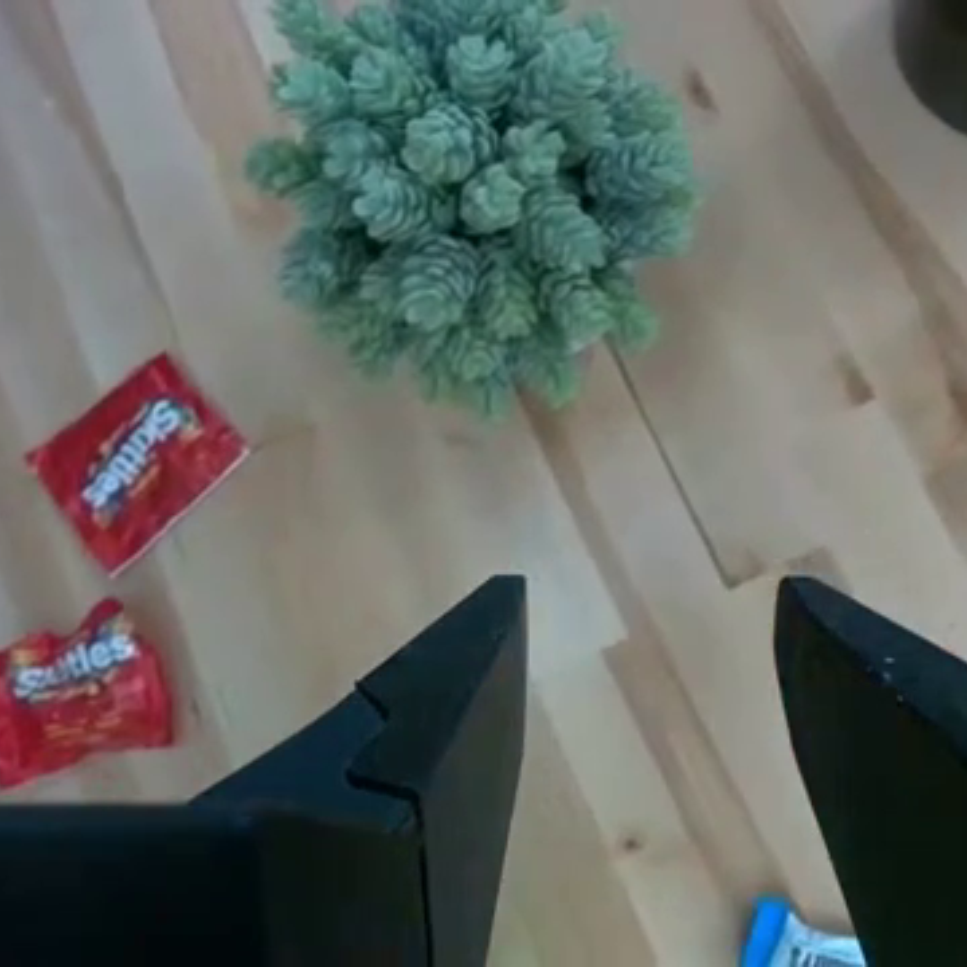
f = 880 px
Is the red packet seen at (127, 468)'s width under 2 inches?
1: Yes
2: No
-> 2
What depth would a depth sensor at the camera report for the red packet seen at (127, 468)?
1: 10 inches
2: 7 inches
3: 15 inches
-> 3
